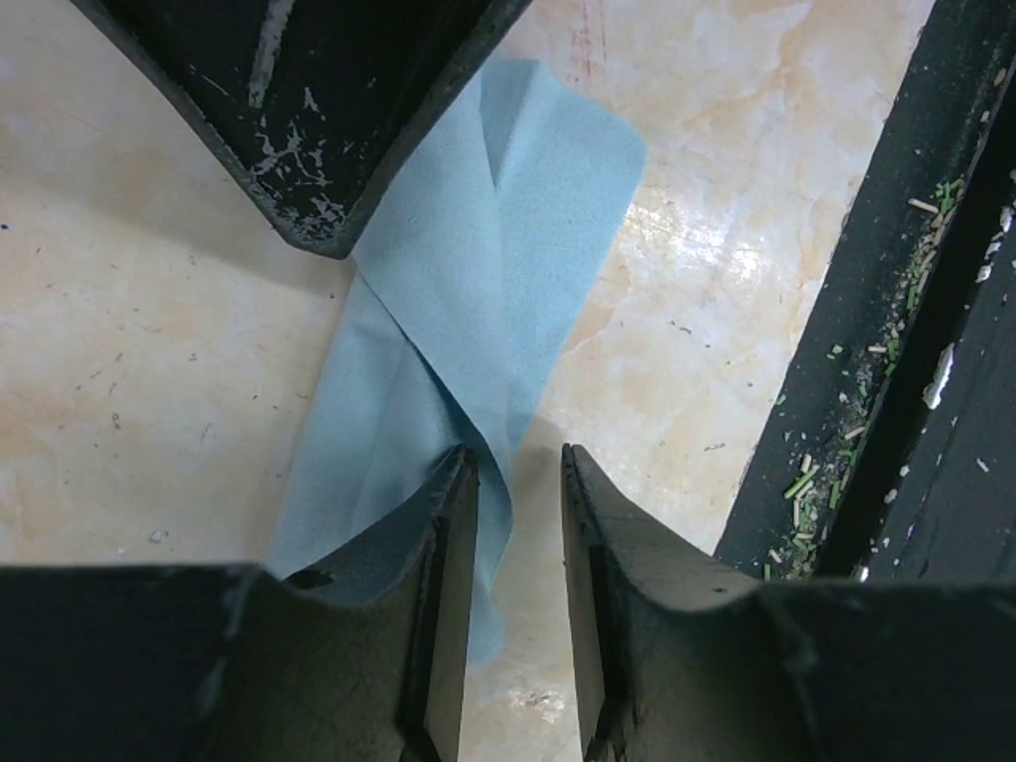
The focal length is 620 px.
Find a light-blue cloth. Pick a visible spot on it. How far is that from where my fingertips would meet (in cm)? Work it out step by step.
Where the fingertips would meet: at (520, 461), depth ≈ 14.9 cm
Light-blue cloth: at (484, 245), depth ≈ 14.6 cm
Ahead = object depth - fingertip depth = 14.6 - 14.9 = -0.3 cm
Right of the fingertips ≈ -0.8 cm
Down from the fingertips ≈ -5.1 cm
Total distance = √(ahead² + right² + down²) = √((-0.3)² + (-0.8)² + (-5.1)²) = 5.2 cm
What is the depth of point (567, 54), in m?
0.15
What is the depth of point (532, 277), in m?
0.15
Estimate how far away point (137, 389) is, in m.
0.14
